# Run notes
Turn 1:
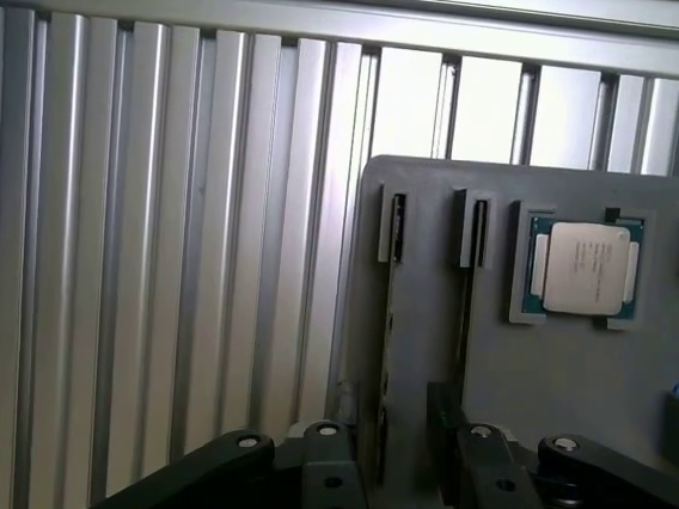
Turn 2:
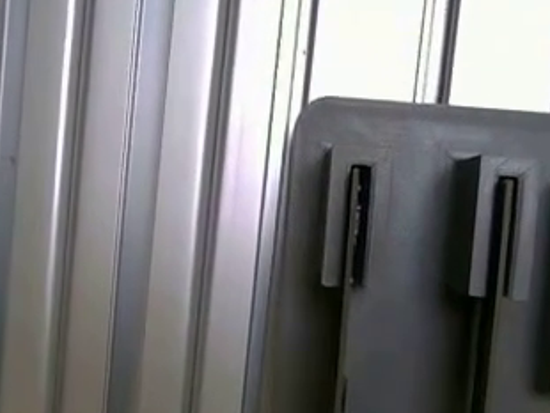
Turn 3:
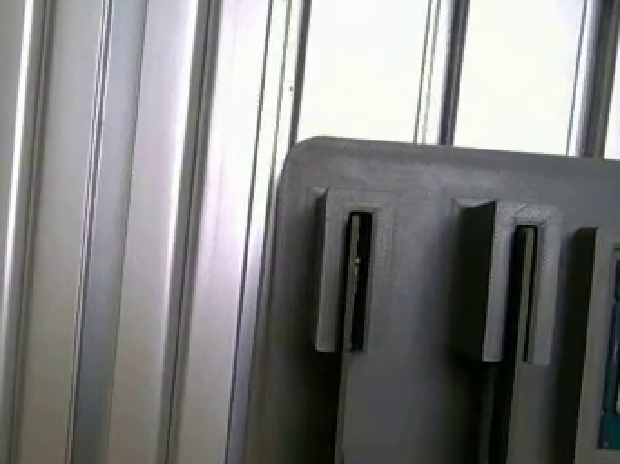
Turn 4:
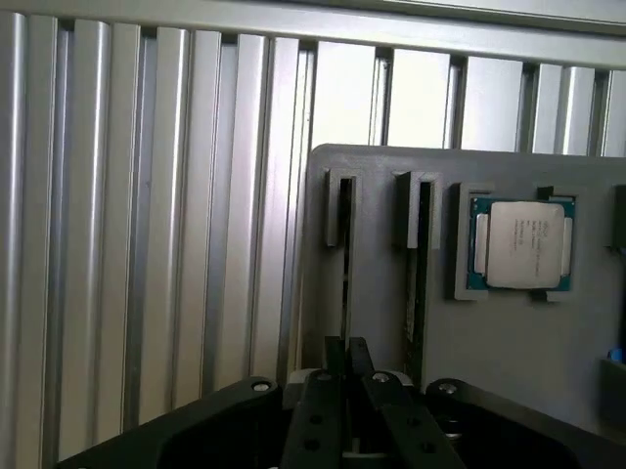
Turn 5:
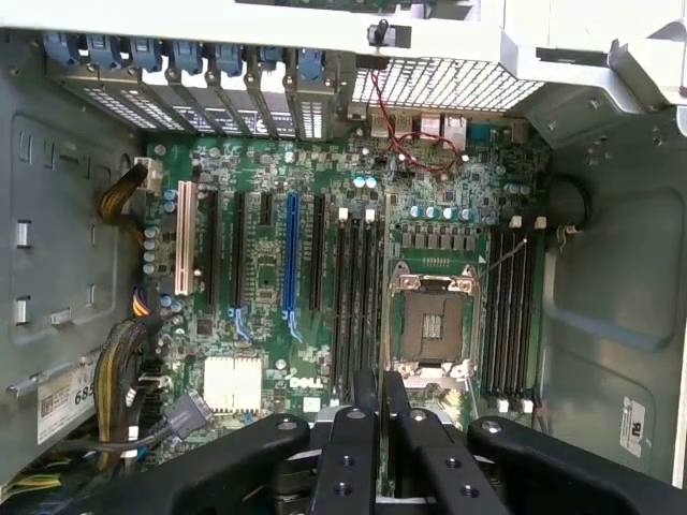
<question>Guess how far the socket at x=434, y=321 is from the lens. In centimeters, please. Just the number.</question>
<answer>34.7</answer>
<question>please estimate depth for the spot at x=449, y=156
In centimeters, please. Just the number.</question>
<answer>33.5</answer>
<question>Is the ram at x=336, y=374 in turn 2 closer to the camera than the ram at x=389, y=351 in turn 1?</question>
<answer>Yep</answer>
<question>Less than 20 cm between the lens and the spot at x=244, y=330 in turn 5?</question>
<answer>Nope</answer>
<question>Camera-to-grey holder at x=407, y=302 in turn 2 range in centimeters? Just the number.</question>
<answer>19.1</answer>
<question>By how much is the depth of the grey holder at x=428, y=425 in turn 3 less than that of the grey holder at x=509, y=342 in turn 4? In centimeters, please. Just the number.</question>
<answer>2.6</answer>
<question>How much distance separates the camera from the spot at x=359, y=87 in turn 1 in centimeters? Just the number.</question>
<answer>23.4</answer>
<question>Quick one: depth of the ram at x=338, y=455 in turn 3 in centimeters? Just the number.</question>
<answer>16.1</answer>
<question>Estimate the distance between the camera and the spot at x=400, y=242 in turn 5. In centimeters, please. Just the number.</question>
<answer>34.2</answer>
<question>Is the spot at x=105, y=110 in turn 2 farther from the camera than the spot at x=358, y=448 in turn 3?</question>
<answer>Yep</answer>
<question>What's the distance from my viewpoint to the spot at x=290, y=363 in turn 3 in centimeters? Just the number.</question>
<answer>17.4</answer>
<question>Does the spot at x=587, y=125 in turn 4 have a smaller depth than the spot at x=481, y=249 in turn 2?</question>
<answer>Nope</answer>
